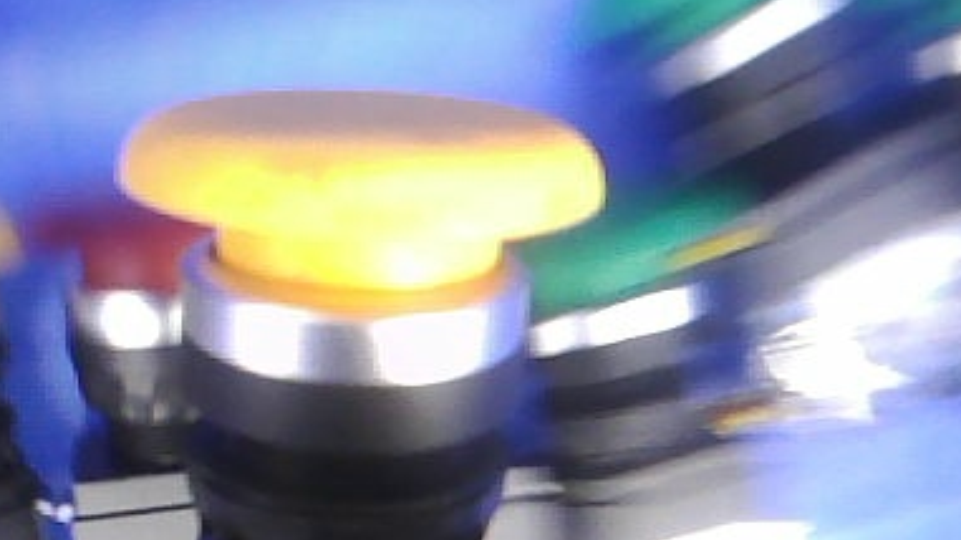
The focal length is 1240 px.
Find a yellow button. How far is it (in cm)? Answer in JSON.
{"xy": [329, 190], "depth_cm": 9.2}
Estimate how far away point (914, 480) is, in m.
0.243
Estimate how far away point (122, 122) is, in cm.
18.8
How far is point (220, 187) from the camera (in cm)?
9.6
